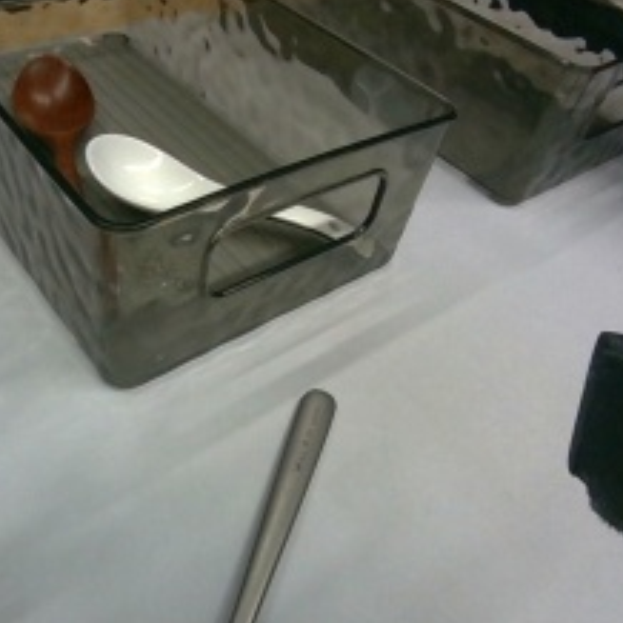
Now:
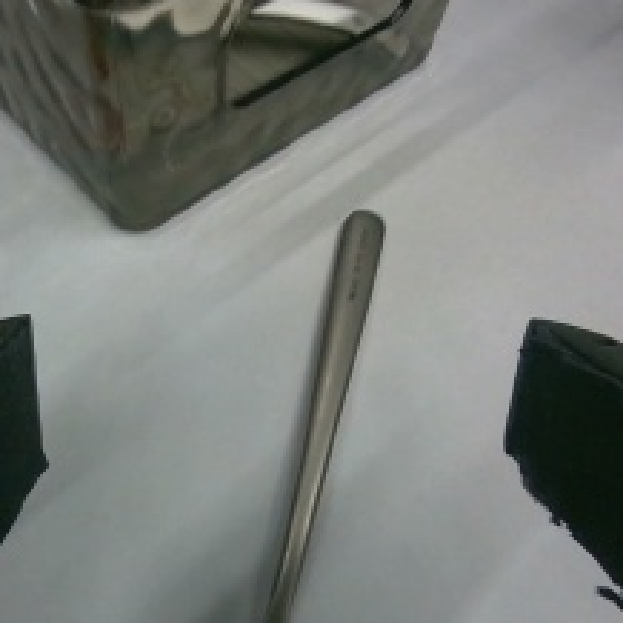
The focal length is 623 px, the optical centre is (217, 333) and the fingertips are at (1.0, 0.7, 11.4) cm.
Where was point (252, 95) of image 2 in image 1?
[230, 289]
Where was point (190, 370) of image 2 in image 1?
[147, 518]
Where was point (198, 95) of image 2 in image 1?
[183, 288]
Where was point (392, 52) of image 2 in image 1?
[360, 254]
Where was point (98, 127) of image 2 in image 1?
[97, 304]
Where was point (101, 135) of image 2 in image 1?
[99, 311]
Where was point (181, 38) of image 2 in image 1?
[173, 249]
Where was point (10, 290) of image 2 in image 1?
[4, 429]
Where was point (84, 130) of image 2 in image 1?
[86, 303]
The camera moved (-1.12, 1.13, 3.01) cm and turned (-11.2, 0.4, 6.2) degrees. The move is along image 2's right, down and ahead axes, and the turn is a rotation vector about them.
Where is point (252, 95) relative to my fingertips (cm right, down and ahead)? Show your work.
Match in image 1: (230, 289)
Lens distortion: small
Without the rotation = (230, 289) rotated by (11.2, -0.4, -6.2) degrees = (214, 163)
Shift in y = 163 - 95 = 68 px
Pixels from centre = 163 - 333 = -170 px
Depth = (focal length * move down - pixels from centre * move ahead) / shift = (623 * 1.13 - (-170) * 3.01) / 68 = (703.99 - (-511.7)) / 68 = 1215.69 / 68 = 17.9 cm
Right of the camera = (x - centre x) * depth / focal length = (252 - 217) * 17.9 / 623 = 1.0 cm
Down from the camera = (y - centre y) * depth / focal length = (95 - 333) * 17.9 / 623 = -6.8 cm
Offset = (right, down, depth) - fingertips = (1.0, -6.8, 17.9) - (1.0, 0.7, 11.4) = (0.0, -7.5, 6.5) cm
If I closed now, would that point be between the fingertips? no
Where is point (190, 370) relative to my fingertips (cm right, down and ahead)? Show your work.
Match in image 1: (147, 518)
Lens distortion: small
Without the rotation = (147, 518) rotated by (11.2, -0.4, -6.2) degrees = (159, 398)
Shift in x = 159 - 190 = -31 px
Pixels from centre = 159 - 217 = -58 px
Depth = (focal length * move right - pixels from centre * move ahead) / shift = (623 * (-1.12) - (-58) * 3.01) / (-31) = (-697.76 - (-174.58)) / (-31) = -523.18 / (-31) = 16.9 cm
Right of the camera = (x - centre x) * depth / focal length = (190 - 217) * 16.9 / 623 = -0.7 cm
Down from the camera = (y - centre y) * depth / focal length = (370 - 333) * 16.9 / 623 = 1.0 cm
Offset = (right, down, depth) - fingertips = (-0.7, 1.0, 16.9) - (1.0, 0.7, 11.4) = (-1.7, 0.3, 5.5) cm
If I closed now, would that point be between the fingertips? no
